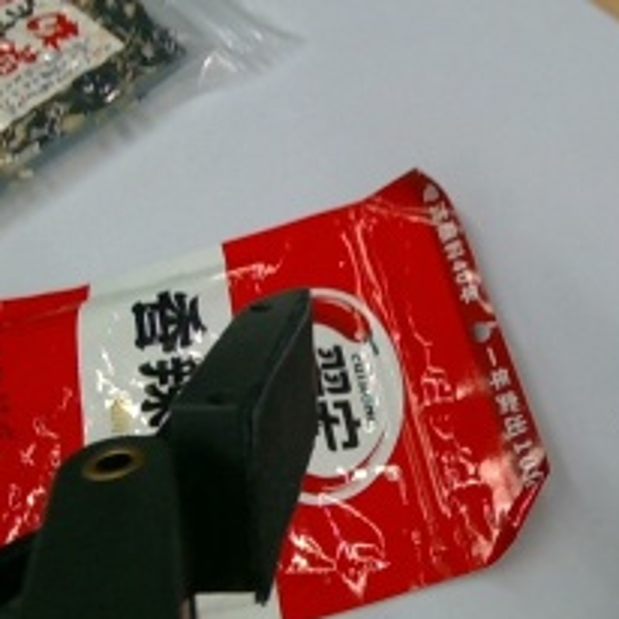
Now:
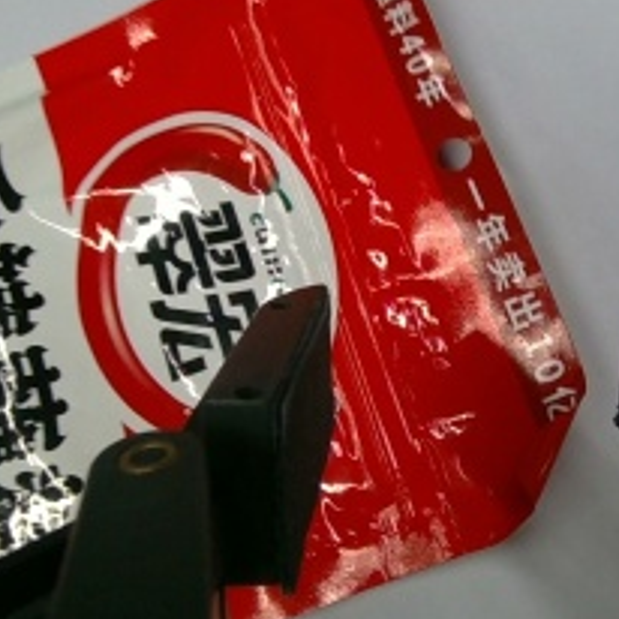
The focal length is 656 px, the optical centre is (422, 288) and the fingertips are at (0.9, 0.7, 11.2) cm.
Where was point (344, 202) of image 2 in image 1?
[410, 353]
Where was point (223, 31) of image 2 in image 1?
[343, 243]
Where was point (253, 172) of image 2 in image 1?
[356, 329]
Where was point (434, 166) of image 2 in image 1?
[467, 337]
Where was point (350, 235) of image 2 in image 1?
[413, 373]
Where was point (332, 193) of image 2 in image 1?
[403, 347]
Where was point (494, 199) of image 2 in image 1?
[502, 360]
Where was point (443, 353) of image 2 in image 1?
[464, 445]
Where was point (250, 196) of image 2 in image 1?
[352, 343]
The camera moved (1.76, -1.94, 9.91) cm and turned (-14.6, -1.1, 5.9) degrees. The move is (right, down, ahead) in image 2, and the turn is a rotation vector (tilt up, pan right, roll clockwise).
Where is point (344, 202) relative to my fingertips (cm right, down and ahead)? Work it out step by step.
Match in image 1: (410, 353)
Lens distortion: small
Corrected for the turn = (410, 353) rotated by (14.6, 1.1, -5.9) degrees = (421, 185)
Shift in x = 421 - 344 = 77 px
Pixels from centre = 421 - 422 = -1 px
Depth = (focal length * move right - pixels from centre * move ahead) / shift = (656 * 1.76 - (-1) * 9.91) / 77 = (1154.56 - (-9.91)) / 77 = 1164.47 / 77 = 15.1 cm
Right of the camera = (x - centre x) * depth / focal length = (344 - 422) * 15.1 / 656 = -1.8 cm
Down from the camera = (y - centre y) * depth / focal length = (202 - 288) * 15.1 / 656 = -2.0 cm
Offset = (right, down, depth) - fingertips = (-1.8, -2.0, 15.1) - (0.9, 0.7, 11.2) = (-2.7, -2.7, 3.9) cm
If I closed now, would that point be between the fingertips? no
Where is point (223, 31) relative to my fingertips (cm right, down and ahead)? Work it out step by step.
Match in image 1: (343, 243)
Lens distortion: small
Corrected for the turn = (343, 243) rotated by (14.6, 1.1, -5.9) degrees = (339, 77)
Shift in x = 339 - 223 = 116 px
Pixels from centre = 339 - 422 = -83 px
Depth = (focal length * move right - pixels from centre * move ahead) / shift = (656 * 1.76 - (-83) * 9.91) / 116 = (1154.56 - (-822.53)) / 116 = 1977.09 / 116 = 17.0 cm
Right of the camera = (x - centre x) * depth / focal length = (223 - 422) * 17.0 / 656 = -5.2 cm
Down from the camera = (y - centre y) * depth / focal length = (31 - 288) * 17.0 / 656 = -6.7 cm
Offset = (right, down, depth) - fingertips = (-5.2, -6.7, 17.0) - (0.9, 0.7, 11.2) = (-6.1, -7.4, 5.8) cm
If I closed now, would that point be between the fingertips? no
